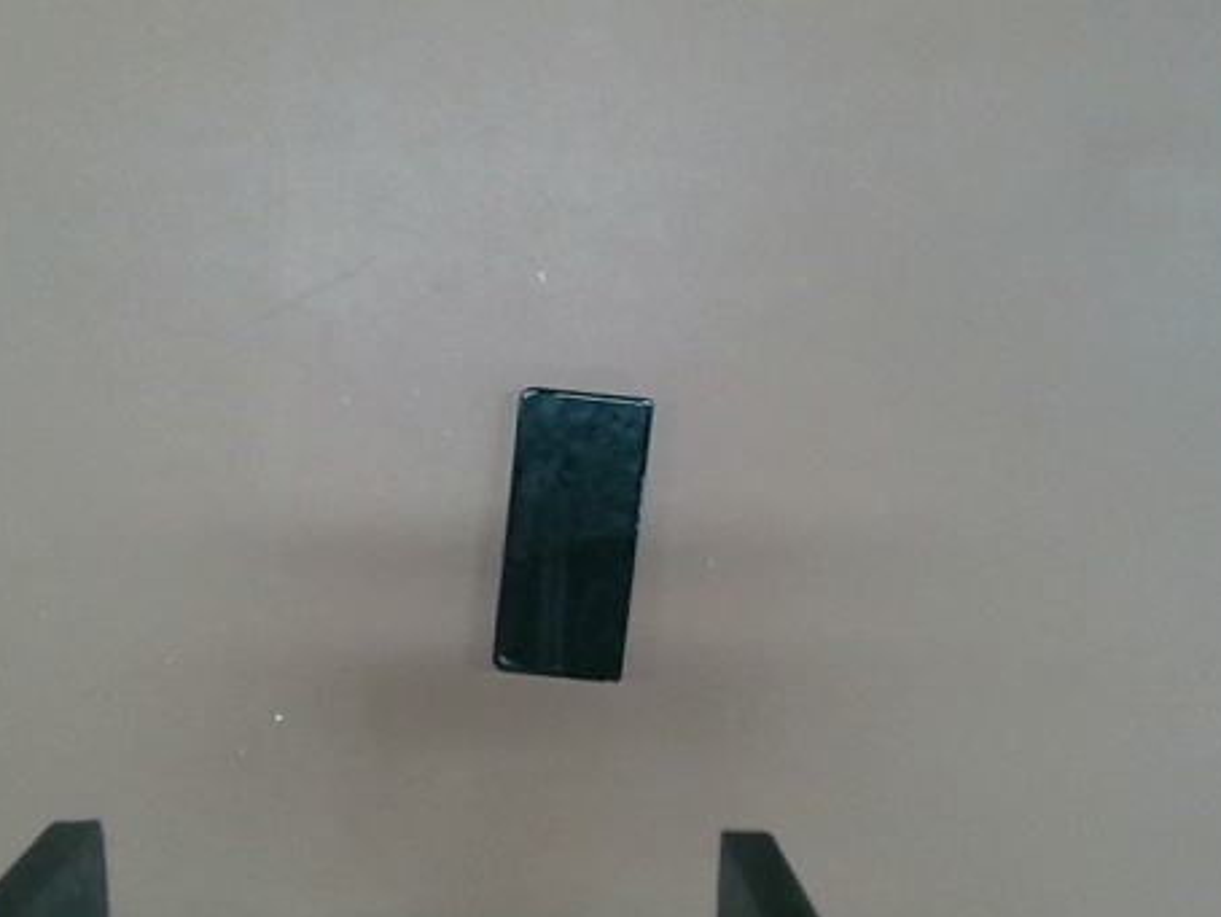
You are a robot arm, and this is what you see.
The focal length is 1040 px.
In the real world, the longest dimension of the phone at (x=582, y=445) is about 16 cm.
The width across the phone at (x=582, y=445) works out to 7 cm.
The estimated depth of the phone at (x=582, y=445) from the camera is 56 cm.
